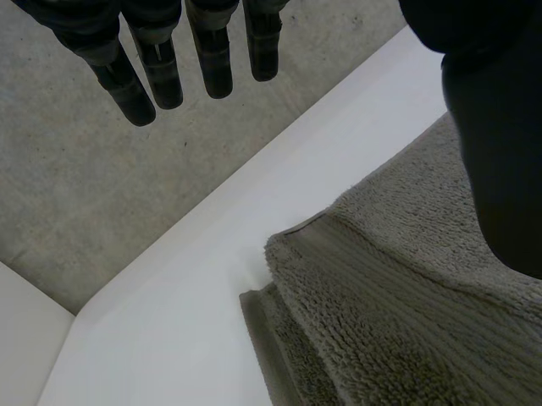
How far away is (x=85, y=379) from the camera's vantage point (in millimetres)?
357

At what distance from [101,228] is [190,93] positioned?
291 mm

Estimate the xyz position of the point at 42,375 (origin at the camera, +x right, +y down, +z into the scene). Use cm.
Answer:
(-30.1, 22.4, 43.2)

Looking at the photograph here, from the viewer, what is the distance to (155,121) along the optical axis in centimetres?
58.5

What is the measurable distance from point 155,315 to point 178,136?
34.7cm

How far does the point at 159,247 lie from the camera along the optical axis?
0.57 meters

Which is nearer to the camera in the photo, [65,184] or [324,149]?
[324,149]

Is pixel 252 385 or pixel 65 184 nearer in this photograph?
pixel 252 385

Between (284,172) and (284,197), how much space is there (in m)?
0.08

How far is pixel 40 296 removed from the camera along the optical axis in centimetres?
55.5

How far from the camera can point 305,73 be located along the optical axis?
2.145 feet

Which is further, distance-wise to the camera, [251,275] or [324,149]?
[324,149]

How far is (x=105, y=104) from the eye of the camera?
0.55m

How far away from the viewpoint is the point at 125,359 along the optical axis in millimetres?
328

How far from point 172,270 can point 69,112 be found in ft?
1.08

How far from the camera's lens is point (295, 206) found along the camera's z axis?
0.34 metres

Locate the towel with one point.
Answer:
(406,320)

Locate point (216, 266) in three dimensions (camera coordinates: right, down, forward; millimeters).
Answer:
(-60, 65, 357)
